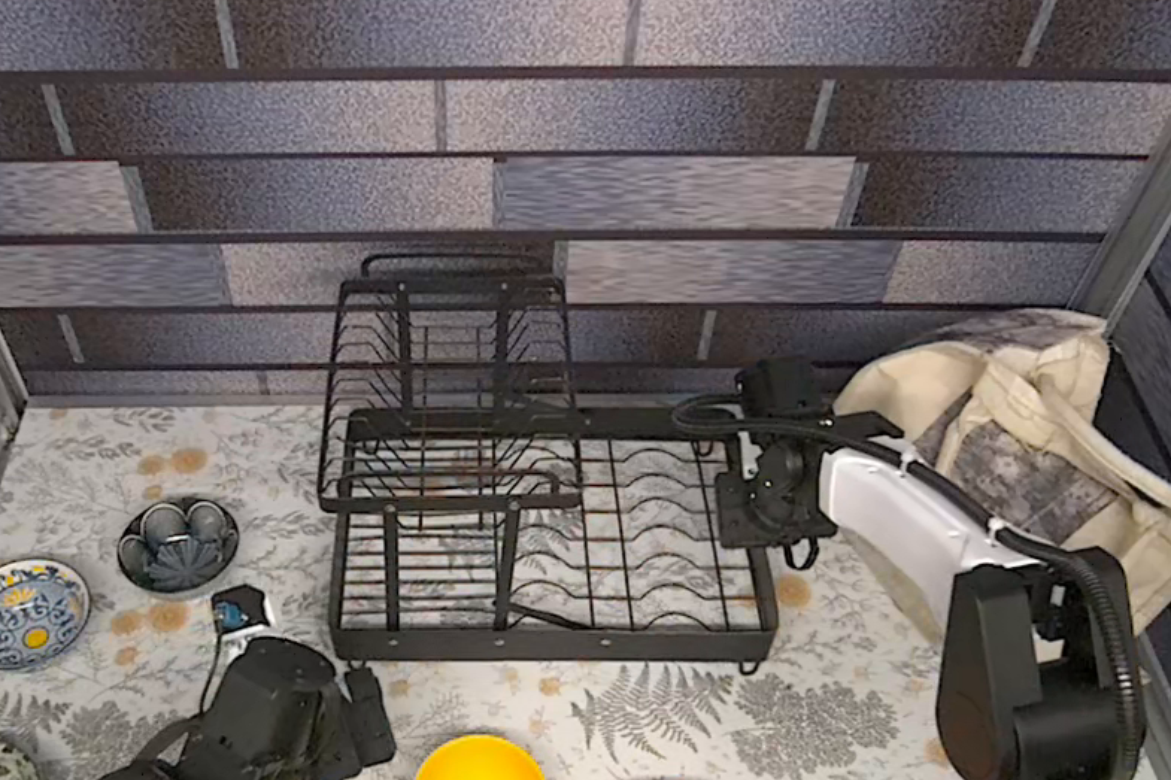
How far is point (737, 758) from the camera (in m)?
0.963
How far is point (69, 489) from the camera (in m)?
1.160
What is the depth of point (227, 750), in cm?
62.0
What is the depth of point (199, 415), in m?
1.228
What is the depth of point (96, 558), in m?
1.098
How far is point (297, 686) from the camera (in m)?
0.625
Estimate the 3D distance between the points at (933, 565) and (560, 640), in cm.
37.4
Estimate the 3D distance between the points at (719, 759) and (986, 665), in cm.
40.6
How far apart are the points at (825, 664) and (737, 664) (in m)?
0.091
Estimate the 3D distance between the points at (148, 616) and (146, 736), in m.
0.130
